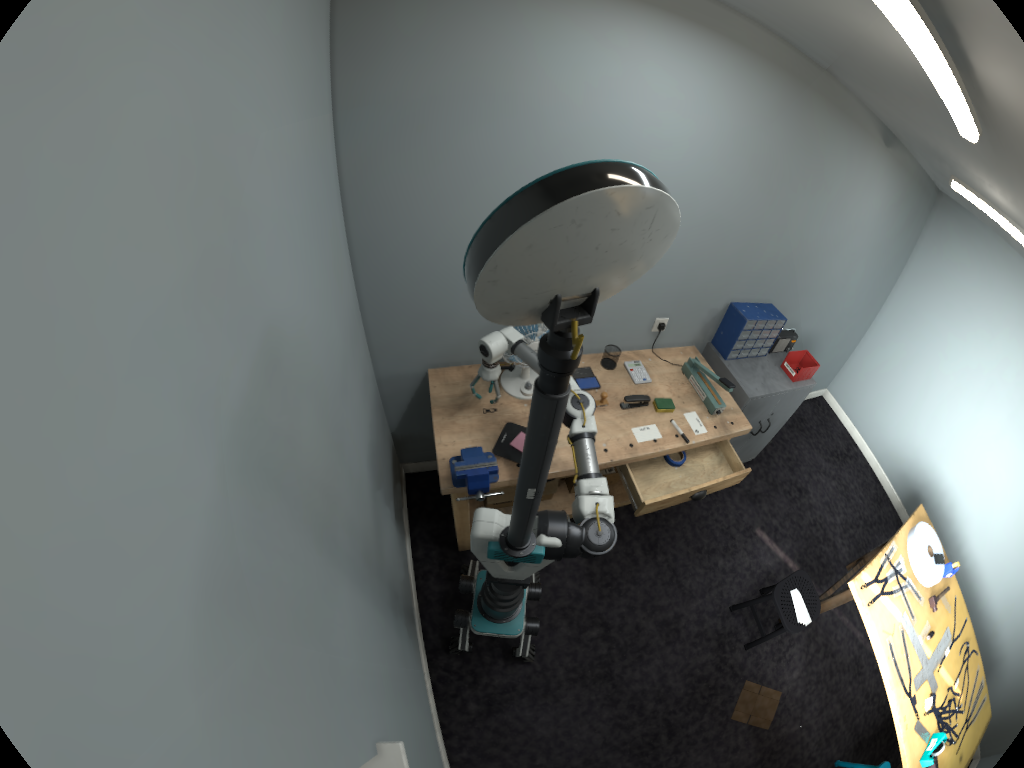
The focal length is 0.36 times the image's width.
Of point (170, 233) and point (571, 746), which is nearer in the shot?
point (170, 233)

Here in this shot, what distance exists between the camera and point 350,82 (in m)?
0.766

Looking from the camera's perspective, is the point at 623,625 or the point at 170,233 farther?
the point at 623,625

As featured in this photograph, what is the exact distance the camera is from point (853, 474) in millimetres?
2408

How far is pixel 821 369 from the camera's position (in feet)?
8.909

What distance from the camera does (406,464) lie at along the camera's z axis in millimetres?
2195

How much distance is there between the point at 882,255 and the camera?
174.7cm

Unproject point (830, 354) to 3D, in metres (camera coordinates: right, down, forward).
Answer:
(2.974, -0.275, 2.563)

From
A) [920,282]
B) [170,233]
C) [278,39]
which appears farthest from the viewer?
[920,282]

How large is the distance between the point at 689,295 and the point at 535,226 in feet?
5.570

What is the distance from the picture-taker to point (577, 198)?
26.2 centimetres

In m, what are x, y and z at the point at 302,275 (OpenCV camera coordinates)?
(-0.454, -0.235, 0.693)

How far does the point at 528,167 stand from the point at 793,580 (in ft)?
7.754

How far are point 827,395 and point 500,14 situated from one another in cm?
440.8

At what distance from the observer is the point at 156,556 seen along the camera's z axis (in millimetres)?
189

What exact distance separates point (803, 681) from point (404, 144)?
11.290ft

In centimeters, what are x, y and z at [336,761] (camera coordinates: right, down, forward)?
(-28.5, 61.4, 32.6)

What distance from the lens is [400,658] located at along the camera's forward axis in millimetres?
1023

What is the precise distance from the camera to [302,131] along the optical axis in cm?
60.5

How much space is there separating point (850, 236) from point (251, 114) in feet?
9.615

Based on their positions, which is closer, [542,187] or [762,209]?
[542,187]

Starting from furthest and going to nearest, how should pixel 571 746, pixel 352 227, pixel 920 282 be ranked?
pixel 920 282, pixel 571 746, pixel 352 227

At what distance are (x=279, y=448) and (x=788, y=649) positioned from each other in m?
2.820
